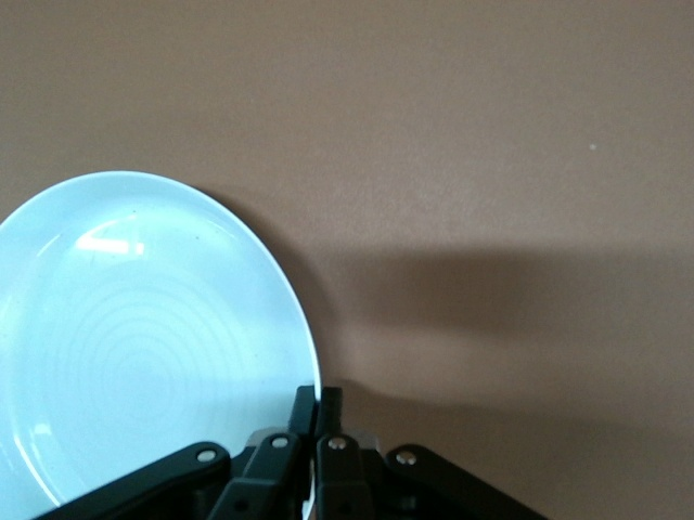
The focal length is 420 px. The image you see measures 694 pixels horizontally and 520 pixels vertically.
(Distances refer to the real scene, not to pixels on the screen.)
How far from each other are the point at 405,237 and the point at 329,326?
0.150ft

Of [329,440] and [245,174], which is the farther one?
[245,174]

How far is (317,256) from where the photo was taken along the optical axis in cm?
16.6

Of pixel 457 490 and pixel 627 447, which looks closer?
pixel 457 490

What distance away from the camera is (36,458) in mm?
189

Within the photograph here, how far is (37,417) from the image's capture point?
0.189 metres

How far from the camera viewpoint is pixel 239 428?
0.554 ft

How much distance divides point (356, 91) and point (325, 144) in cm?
2.3

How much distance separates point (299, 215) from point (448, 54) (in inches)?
3.20

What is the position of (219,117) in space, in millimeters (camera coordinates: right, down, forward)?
(-54, -60, 174)

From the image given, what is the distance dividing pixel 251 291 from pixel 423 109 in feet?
0.312

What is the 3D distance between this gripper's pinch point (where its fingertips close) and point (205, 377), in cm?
5.1

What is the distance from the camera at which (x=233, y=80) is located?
172 millimetres

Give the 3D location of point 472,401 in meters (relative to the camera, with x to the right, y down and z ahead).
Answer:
(0.045, 0.051, 0.153)

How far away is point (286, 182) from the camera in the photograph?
0.168 m

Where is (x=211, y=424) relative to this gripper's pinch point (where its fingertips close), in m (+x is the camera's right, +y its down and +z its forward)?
(-0.046, 0.007, 0.008)

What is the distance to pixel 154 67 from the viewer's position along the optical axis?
0.181m

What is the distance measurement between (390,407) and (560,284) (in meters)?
0.076

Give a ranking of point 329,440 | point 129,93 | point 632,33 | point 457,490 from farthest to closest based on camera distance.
point 129,93, point 632,33, point 329,440, point 457,490

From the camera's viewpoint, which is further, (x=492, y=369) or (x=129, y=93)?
(x=129, y=93)

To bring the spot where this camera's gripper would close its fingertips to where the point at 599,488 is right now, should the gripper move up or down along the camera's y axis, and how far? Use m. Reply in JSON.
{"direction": "down", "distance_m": 0.019}

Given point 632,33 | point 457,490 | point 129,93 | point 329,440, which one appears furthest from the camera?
point 129,93

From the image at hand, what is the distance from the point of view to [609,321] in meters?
0.142

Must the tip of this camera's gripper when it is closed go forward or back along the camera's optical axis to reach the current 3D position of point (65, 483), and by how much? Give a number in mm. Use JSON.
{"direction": "forward", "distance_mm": 23}

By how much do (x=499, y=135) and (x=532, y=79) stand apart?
2.2cm

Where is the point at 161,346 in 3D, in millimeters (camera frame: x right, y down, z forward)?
(-79, 36, 176)

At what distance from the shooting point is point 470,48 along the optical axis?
150mm
